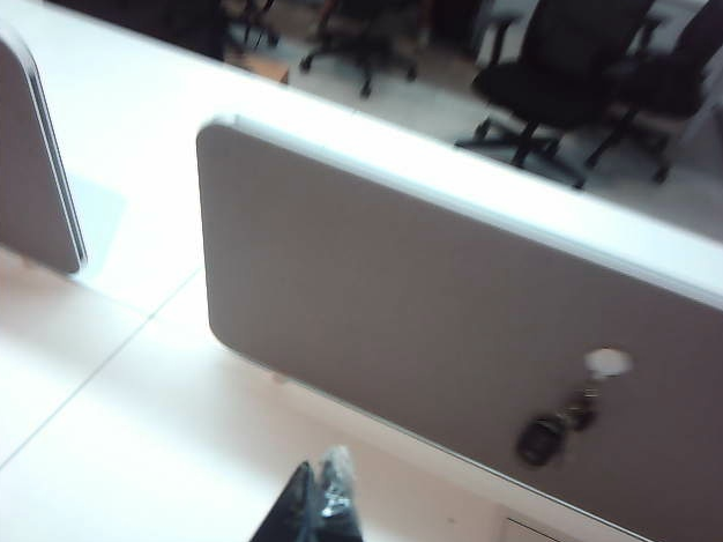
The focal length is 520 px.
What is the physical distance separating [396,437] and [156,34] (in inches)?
73.30

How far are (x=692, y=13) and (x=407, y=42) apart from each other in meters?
1.610

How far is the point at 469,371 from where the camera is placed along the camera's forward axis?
20.48 inches

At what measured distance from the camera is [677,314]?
1.294 feet

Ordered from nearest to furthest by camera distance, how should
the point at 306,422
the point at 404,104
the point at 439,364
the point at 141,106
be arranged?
the point at 439,364
the point at 306,422
the point at 141,106
the point at 404,104

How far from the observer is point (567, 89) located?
2.363 metres

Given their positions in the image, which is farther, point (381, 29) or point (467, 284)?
point (381, 29)

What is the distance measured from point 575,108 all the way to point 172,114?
178.0cm

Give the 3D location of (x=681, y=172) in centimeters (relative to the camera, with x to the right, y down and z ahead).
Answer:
(168.3, -51.6, 274.7)

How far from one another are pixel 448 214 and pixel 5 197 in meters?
0.564

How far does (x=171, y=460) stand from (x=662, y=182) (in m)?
2.773

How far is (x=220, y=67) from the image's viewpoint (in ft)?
4.118

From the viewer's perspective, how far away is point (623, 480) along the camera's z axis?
53.3 cm

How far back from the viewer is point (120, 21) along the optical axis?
72.22 inches

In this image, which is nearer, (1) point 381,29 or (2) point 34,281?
(2) point 34,281

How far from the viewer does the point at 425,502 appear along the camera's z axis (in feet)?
1.958

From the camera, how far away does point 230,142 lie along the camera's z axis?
454 millimetres

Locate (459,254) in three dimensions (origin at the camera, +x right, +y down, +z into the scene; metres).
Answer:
(0.081, -0.013, 0.434)

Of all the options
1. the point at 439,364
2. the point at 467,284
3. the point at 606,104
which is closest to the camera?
the point at 467,284

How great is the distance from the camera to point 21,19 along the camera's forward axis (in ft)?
4.207

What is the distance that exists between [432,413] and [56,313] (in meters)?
0.504

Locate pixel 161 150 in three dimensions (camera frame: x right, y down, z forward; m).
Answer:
(-0.374, -0.225, 0.988)
